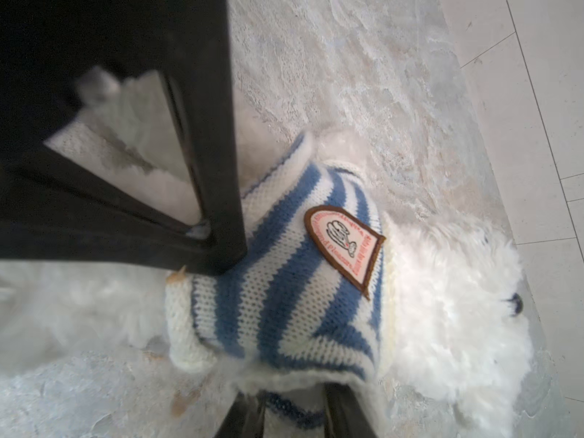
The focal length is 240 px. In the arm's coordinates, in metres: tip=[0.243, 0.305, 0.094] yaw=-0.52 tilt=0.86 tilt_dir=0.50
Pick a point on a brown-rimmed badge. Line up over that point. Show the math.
Brown-rimmed badge: at (347, 241)
Where the gripper would land: (223, 345)
Gap right in the image ≈ 0.019 m
Gap up in the image ≈ 0.049 m
Image right, in the arm's axes = (cos(yaw), sin(yaw)) = (cos(-0.52), sin(-0.52)) = (0.868, -0.497)
Image up, in the arm's axes = (-sin(yaw), cos(yaw)) = (0.497, 0.868)
Move = gap right × image right + gap up × image up = 0.019 × (0.868, -0.497) + 0.049 × (0.497, 0.868) = (0.041, 0.033) m
New position = tip + move = (0.243, 0.305) + (0.041, 0.033) = (0.284, 0.338) m
Length of the move = √(0.041² + 0.033²) = 0.053 m
Lined up before moving (within 0.02 m)? 0.053 ≥ 0.02, so no
